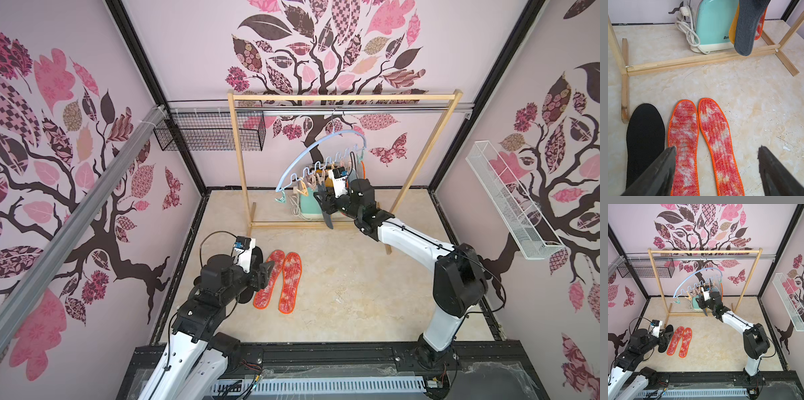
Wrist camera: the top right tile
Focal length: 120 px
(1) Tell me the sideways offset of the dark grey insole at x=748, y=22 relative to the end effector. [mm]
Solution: 87 millimetres to the right
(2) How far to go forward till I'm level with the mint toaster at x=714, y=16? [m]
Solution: 0.36 metres
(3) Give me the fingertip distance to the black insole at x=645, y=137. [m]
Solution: 0.25 metres
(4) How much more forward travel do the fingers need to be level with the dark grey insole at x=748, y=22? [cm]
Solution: 29 centimetres
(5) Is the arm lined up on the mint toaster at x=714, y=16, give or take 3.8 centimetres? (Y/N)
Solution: N
